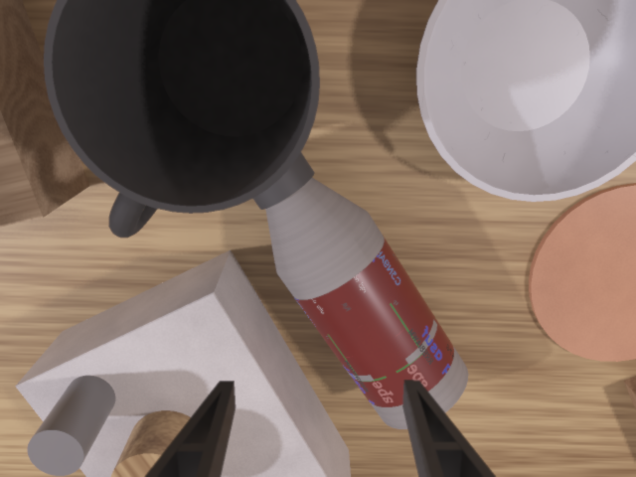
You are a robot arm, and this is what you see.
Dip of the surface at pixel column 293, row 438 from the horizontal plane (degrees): 0
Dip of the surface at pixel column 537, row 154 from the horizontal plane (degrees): 44
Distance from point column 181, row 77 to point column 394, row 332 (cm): 15.3
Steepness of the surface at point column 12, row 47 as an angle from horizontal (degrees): 90
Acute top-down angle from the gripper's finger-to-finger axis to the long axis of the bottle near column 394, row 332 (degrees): 58
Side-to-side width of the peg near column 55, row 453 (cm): 2.3
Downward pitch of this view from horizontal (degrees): 71
